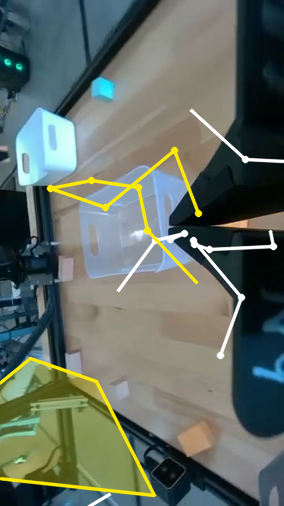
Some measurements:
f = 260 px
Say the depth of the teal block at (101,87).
484 mm
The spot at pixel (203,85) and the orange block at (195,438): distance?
505 mm
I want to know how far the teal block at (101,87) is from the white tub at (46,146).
179 mm
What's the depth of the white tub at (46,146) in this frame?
568 mm
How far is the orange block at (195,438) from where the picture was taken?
371 mm
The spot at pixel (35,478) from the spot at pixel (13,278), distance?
539 mm
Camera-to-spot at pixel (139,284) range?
470 mm
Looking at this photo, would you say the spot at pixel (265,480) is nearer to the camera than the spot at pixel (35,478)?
yep
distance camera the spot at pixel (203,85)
347 mm
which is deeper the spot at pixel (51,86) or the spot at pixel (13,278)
the spot at pixel (51,86)
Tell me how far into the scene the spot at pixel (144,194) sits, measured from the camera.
443 mm
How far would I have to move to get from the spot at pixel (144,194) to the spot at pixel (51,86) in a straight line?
2940 mm
